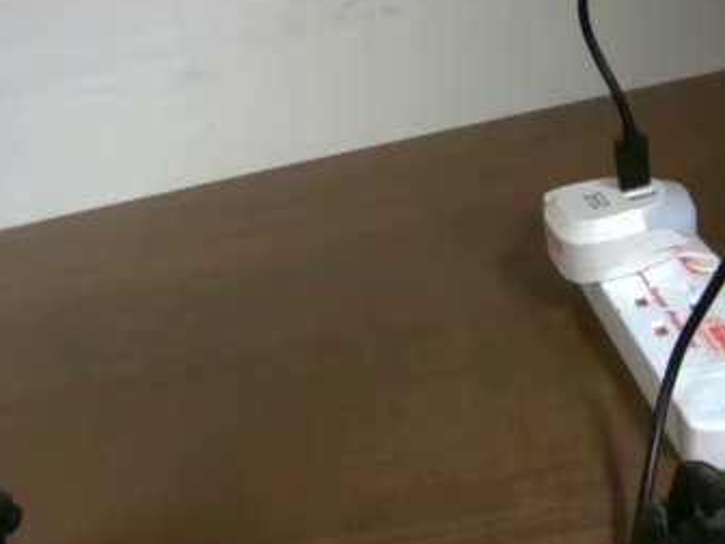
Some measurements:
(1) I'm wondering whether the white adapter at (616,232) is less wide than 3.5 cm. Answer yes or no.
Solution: No
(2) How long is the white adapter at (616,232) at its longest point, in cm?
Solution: 7.3 cm
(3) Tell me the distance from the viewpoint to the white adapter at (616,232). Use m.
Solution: 0.345 m
